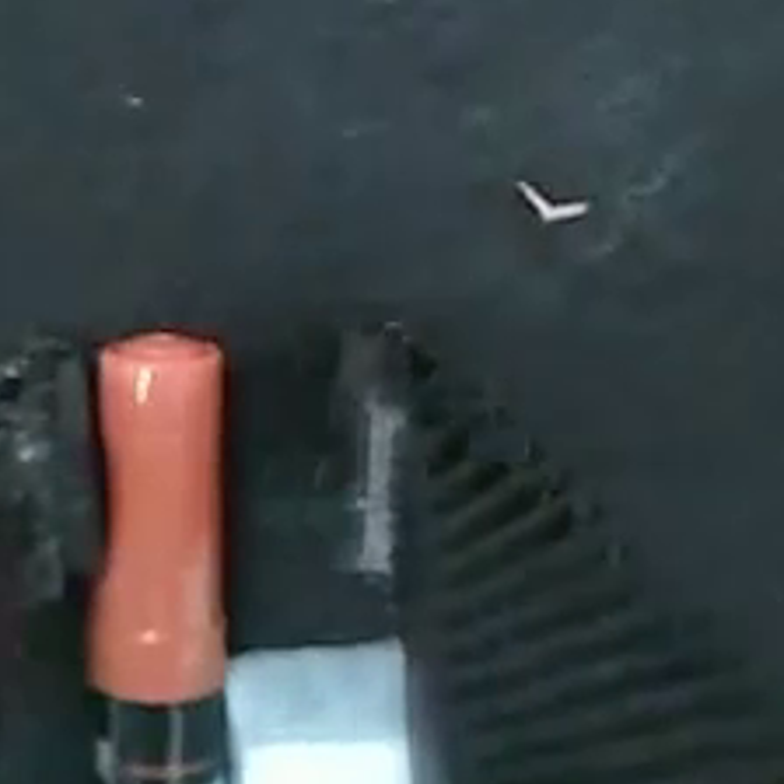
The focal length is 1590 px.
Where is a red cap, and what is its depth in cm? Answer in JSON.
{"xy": [159, 544], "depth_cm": 11.6}
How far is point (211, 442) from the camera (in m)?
0.120
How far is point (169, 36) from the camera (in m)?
0.123
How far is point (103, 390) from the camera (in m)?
0.121
